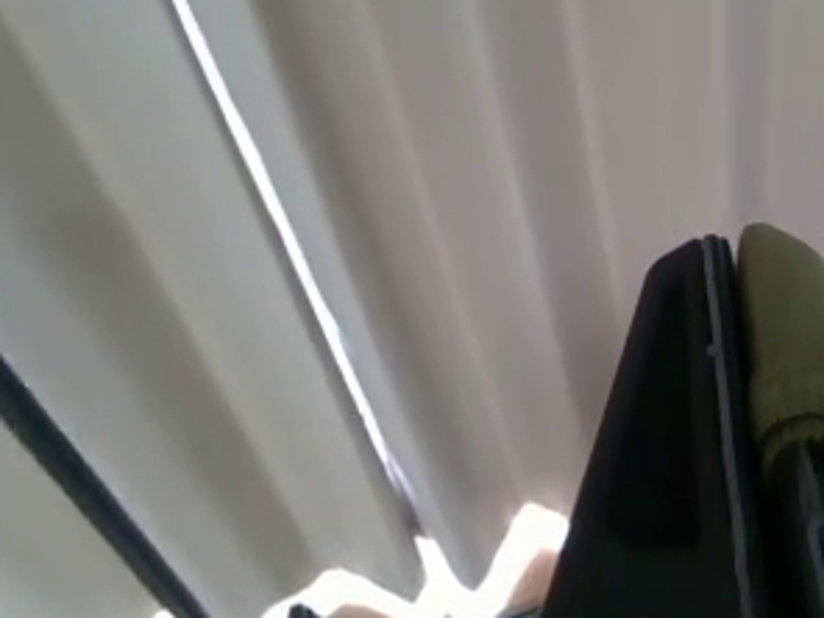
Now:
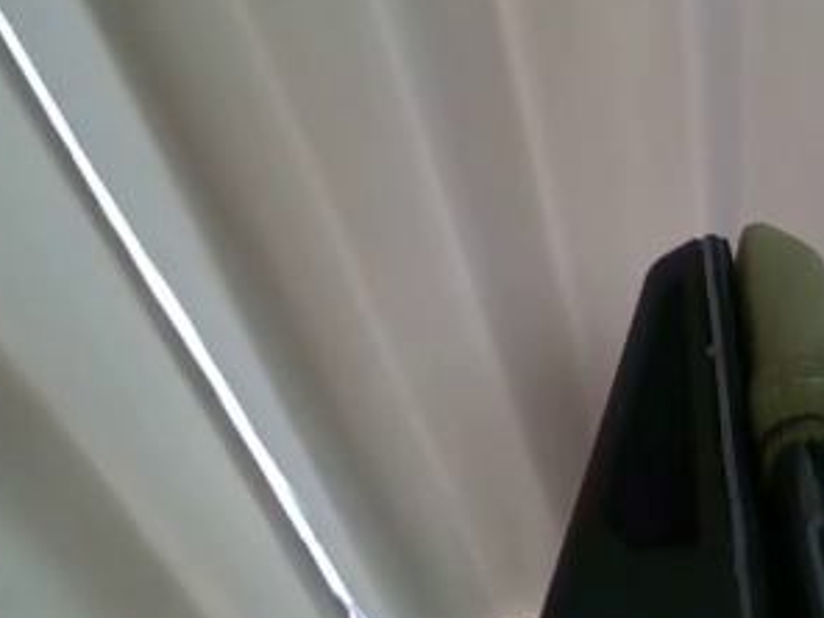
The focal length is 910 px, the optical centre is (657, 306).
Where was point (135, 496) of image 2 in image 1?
[206, 334]
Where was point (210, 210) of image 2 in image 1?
[288, 66]
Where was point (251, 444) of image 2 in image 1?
[310, 289]
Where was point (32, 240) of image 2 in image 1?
[137, 81]
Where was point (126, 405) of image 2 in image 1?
[205, 243]
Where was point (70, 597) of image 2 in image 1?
[147, 417]
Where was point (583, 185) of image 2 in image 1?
[618, 79]
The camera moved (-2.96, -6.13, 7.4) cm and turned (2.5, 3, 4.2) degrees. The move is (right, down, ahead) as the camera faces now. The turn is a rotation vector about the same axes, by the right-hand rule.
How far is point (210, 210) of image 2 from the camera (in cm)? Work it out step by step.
In image 1: (288, 66)
Lens distortion: small
Without the rotation = (288, 66) rotated by (-2.5, -3, -4.2) degrees = (220, 133)
Disparity in y = 133 - 210 = -77 px
Pixels from centre = 133 - 306 = -173 px
Depth = (focal length × move down - pixels from centre × move ahead) / disparity = (910 × (-6.13) - (-173) × 7.4) / (-77) = (-5578.3 - (-1280.2)) / (-77) = -4298.1 / (-77) = 55.8 cm
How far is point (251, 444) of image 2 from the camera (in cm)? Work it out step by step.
In image 1: (310, 289)
Lens distortion: small
Without the rotation = (310, 289) rotated by (-2.5, -3, -4.2) degrees = (255, 357)
Disparity in y = 357 - 444 = -87 px
Pixels from centre = 357 - 306 = 51 px
Depth = (focal length × move down - pixels from centre × move ahead) / disparity = (910 × (-6.13) - 51 × 7.4) / (-87) = (-5578.3 - 377.4) / (-87) = -5955.7 / (-87) = 68.5 cm
